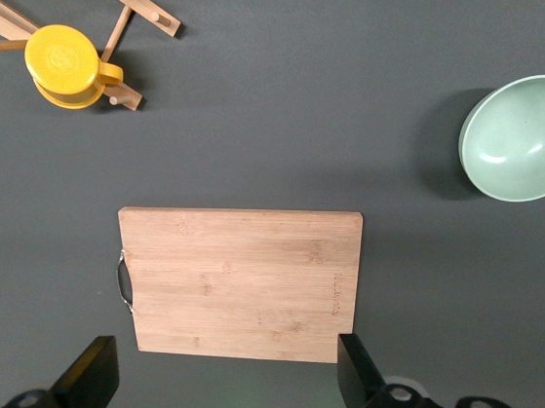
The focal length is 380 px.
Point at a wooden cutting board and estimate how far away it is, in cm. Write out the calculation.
Location: (231, 282)
Edge pixels: (131, 282), (355, 287)
Apparent span = √((355 − 131)² + (287 − 282)²) = 224 px
Physical span ≈ 32.4 cm
Depth = focal length × physical span ÷ apparent span = 380 × 32.4 ÷ 224 = 55.0 cm
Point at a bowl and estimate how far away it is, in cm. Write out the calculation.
Location: (510, 136)
Edge pixels: (510, 83), (510, 201)
Apparent span = 201 − 83 = 118 px
Physical span ≈ 12.9 cm
Depth = focal length × physical span ÷ apparent span = 380 × 12.9 ÷ 118 = 41.5 cm
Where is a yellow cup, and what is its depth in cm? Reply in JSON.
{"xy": [66, 68], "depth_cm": 37.1}
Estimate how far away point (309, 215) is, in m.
0.50
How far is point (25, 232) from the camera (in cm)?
55.9
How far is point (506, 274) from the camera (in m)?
0.51
